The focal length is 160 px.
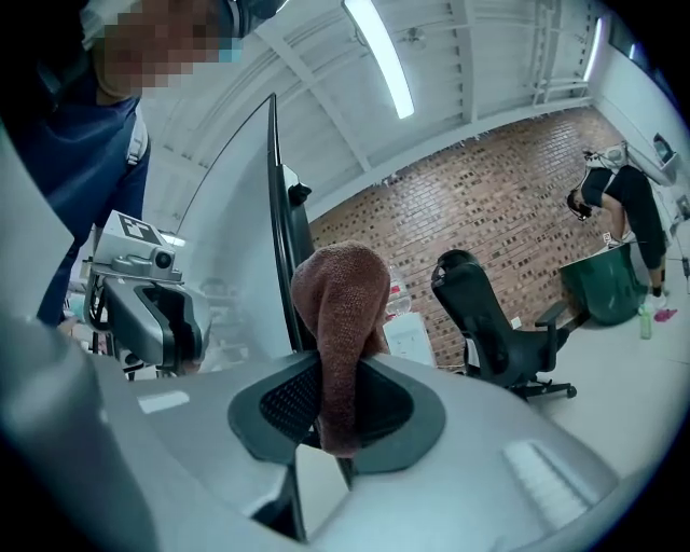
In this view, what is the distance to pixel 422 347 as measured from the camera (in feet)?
3.333

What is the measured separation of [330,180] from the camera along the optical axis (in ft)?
7.119

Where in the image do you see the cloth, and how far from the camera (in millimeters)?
[343,313], 97 millimeters

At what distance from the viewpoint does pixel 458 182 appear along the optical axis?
4.703 feet

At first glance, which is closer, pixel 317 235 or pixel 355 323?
pixel 355 323

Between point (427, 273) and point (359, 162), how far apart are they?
1591 mm

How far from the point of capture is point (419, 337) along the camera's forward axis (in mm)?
1036

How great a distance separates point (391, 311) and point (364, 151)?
1.918 metres

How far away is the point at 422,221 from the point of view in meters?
1.575

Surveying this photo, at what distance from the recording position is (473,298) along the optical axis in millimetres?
619

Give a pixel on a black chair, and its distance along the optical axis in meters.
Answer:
(484,313), 0.579 meters

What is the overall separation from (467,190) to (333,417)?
2.109 meters

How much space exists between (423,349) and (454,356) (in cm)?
49.6

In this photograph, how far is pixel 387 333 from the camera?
1.157 meters

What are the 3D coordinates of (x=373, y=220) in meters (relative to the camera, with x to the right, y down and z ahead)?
(0.382, -0.611, 1.844)

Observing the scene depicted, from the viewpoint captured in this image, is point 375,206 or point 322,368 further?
point 375,206

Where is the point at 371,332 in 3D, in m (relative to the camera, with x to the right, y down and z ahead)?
(0.020, 0.039, 0.102)

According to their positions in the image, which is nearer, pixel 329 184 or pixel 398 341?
pixel 398 341

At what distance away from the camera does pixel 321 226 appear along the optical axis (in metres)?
2.187
